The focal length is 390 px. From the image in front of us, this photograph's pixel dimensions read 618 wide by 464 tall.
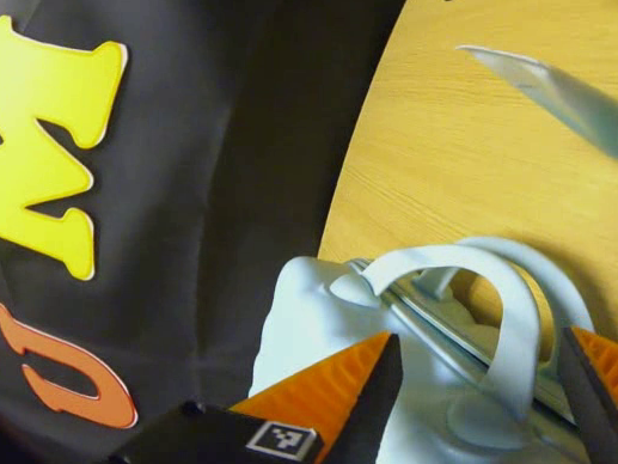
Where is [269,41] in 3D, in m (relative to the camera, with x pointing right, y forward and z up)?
(-0.079, 0.474, 0.284)

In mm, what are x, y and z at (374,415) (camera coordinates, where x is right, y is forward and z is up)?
(15, 114, -69)

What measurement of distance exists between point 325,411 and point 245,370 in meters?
0.638

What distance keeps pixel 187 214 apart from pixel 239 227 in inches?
3.31

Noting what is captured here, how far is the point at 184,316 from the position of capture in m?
0.613

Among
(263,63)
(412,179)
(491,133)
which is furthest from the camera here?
(263,63)

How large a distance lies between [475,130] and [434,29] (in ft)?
0.671

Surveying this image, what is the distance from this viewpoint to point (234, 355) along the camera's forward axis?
66.1 cm

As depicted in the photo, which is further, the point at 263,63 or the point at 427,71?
the point at 263,63

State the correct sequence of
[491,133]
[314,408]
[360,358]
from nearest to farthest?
[314,408]
[360,358]
[491,133]

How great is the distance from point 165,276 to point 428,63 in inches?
20.30

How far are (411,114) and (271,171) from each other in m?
0.225

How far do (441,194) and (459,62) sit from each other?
0.568 feet

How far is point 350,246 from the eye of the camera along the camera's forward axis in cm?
52.7

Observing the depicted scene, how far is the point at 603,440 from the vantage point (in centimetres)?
6.7

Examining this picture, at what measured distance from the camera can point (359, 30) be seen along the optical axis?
49.1 centimetres

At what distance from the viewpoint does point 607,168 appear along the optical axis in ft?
0.627

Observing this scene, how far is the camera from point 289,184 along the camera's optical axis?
56.9 centimetres

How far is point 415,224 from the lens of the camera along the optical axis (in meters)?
0.395

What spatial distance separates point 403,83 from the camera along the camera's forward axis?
1.488ft

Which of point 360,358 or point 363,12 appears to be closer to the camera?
point 360,358

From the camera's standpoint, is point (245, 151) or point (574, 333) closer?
point (574, 333)

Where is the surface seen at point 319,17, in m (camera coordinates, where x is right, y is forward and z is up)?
(-0.014, 0.471, 0.335)
